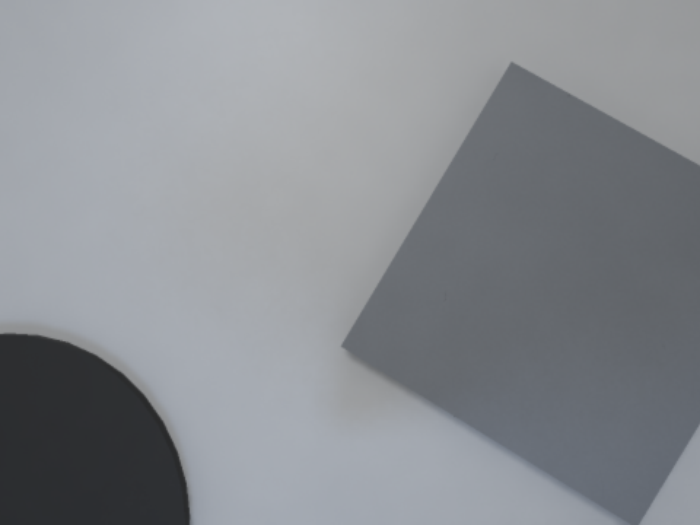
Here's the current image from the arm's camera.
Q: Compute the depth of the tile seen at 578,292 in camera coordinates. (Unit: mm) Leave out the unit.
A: 164
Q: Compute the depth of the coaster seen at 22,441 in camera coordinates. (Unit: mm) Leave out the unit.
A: 176
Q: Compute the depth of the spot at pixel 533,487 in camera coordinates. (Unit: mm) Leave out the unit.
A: 170
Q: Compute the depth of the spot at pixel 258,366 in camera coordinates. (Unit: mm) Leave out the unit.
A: 176
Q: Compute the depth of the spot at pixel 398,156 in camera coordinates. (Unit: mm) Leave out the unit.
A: 176
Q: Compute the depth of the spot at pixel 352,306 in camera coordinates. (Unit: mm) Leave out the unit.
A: 175
